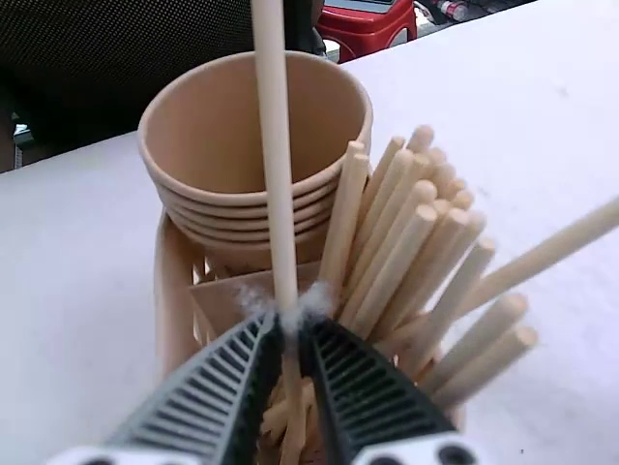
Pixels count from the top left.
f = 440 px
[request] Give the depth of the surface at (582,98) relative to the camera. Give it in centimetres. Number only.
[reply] 34.4
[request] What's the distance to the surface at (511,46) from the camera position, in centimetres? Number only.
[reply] 38.3
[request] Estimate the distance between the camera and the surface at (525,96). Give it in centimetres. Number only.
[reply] 35.0
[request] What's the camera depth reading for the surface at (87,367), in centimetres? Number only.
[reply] 27.7
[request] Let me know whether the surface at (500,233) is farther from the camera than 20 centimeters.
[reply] yes
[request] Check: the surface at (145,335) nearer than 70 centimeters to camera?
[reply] yes
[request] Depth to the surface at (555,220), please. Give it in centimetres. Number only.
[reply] 29.0
